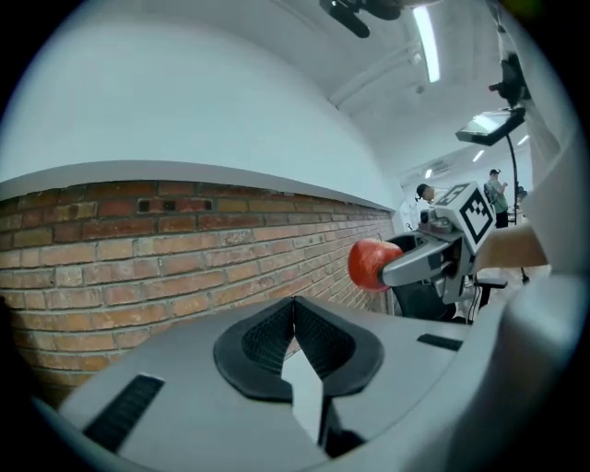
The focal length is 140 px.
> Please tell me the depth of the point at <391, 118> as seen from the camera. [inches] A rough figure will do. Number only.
81
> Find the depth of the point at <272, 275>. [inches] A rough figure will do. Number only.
20
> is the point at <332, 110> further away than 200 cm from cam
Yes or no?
no
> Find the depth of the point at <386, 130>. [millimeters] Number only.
2365
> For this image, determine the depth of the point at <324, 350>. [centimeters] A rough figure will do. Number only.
7
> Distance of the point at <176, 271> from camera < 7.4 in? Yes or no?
no
